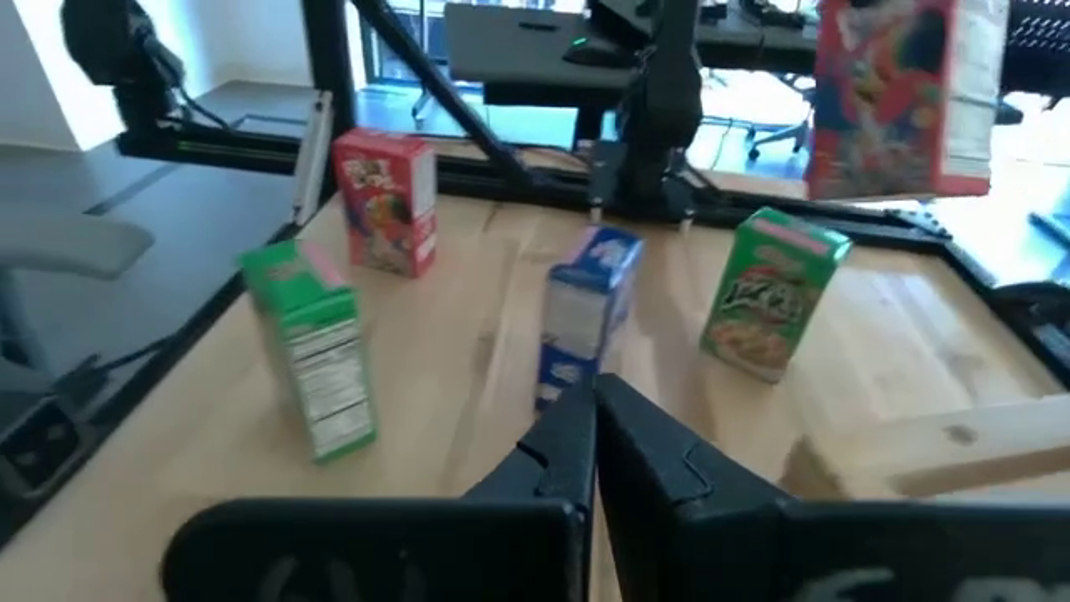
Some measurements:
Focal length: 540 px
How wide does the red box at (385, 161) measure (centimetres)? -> Around 7.9 centimetres
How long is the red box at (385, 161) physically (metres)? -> Around 0.126 metres
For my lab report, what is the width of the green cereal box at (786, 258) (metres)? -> Around 0.069 metres
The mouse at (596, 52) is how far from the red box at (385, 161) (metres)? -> Around 0.633 metres
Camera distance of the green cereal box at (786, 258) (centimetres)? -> Around 39.0 centimetres
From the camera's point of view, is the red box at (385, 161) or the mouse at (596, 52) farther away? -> The mouse
